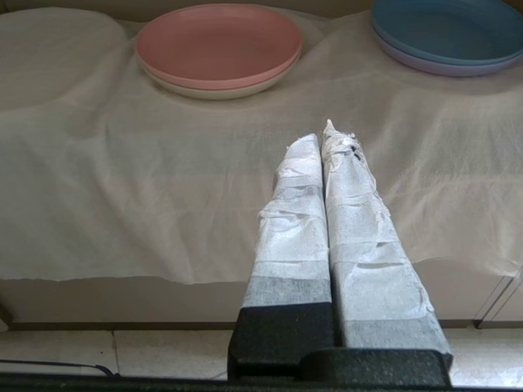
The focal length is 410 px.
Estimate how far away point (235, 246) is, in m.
0.494
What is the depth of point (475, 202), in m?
0.469
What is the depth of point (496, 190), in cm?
46.1
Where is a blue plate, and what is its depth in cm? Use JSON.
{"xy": [446, 23], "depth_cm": 52.9}
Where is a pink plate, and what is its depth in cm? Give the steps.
Pixel: (216, 47)
Opposite edges: (136, 46), (301, 46)
Size in pixels = 301 - 136 = 165 px
Real size ~ 18.6 cm
Distance = focal length * real size / size in pixels = 410 * 18.6 / 165 = 46.2 cm
